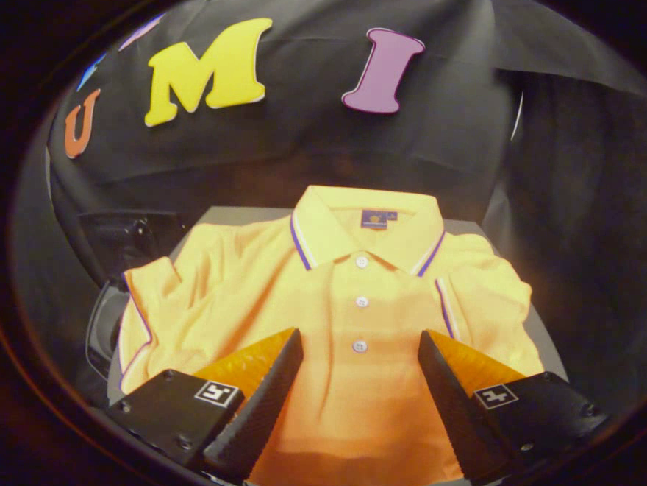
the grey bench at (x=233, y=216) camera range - 30.4 centimetres
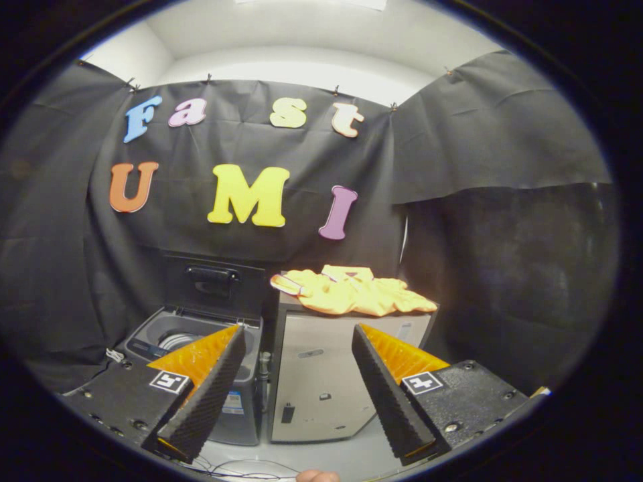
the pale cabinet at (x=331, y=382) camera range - 40.4 centimetres
